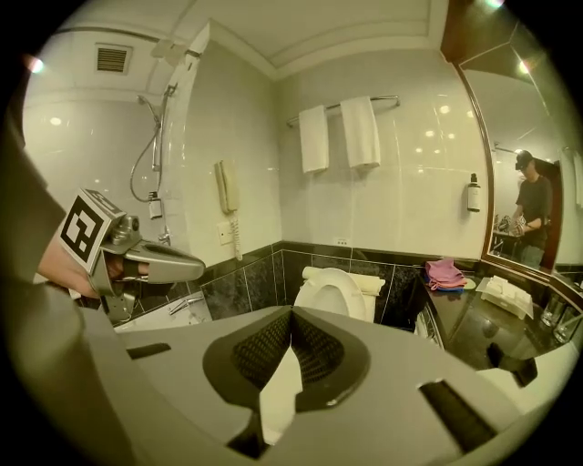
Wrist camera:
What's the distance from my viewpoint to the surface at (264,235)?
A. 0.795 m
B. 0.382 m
A. 0.795 m

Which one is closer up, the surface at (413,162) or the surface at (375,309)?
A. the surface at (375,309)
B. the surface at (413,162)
B. the surface at (413,162)

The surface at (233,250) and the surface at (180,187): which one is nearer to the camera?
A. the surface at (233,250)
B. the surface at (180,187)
B. the surface at (180,187)

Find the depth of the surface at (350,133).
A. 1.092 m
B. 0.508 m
B. 0.508 m

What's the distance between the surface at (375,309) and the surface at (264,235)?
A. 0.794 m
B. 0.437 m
A. 0.794 m

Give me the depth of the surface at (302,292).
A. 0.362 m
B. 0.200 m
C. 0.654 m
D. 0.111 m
C. 0.654 m

